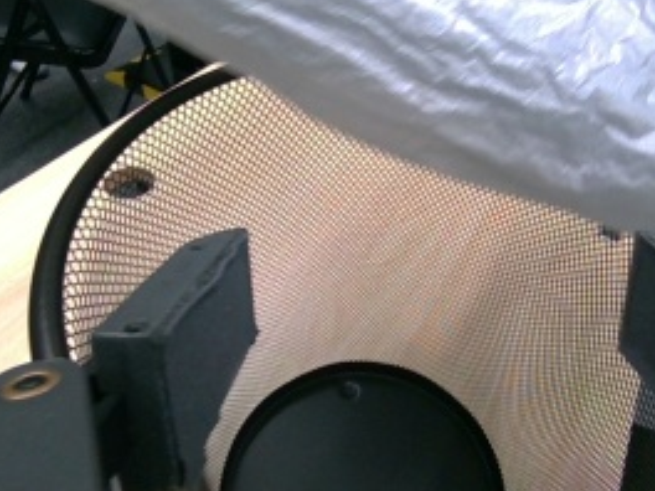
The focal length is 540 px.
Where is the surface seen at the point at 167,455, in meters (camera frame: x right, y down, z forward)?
(-0.022, 0.029, 0.077)

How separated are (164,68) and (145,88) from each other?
9.4cm

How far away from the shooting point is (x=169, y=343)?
0.073 meters

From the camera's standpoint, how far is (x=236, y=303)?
0.099 m

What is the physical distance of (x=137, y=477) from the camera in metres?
0.078

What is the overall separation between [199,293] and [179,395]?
0.59 inches

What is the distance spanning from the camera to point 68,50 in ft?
3.763

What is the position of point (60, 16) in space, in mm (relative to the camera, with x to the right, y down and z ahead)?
(-550, -479, 1182)

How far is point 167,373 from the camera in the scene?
0.241ft

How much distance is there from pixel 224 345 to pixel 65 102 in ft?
6.052

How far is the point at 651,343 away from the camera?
88 mm

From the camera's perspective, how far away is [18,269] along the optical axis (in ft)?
1.627

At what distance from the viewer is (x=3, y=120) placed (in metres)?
1.647

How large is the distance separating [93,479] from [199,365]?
30mm

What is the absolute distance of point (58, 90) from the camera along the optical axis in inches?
69.11

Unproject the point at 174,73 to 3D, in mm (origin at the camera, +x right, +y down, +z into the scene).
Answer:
(-476, -546, 1761)

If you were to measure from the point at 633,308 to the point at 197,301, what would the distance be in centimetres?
7.6
